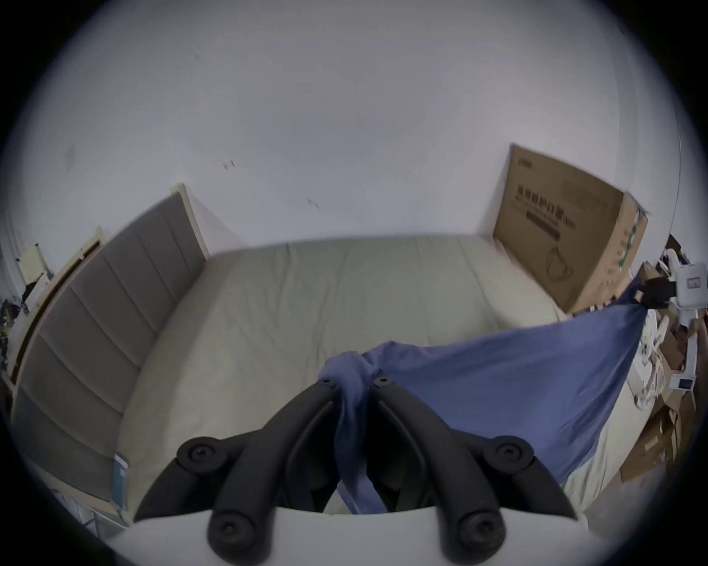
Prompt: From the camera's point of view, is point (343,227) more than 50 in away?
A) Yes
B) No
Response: B

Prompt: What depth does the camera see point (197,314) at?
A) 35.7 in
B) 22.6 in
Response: B

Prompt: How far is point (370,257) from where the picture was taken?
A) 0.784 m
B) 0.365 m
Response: A

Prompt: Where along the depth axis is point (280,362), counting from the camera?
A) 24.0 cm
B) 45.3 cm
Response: B

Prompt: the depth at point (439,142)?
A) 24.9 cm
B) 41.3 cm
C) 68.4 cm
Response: C

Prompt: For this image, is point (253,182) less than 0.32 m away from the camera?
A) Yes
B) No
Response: B

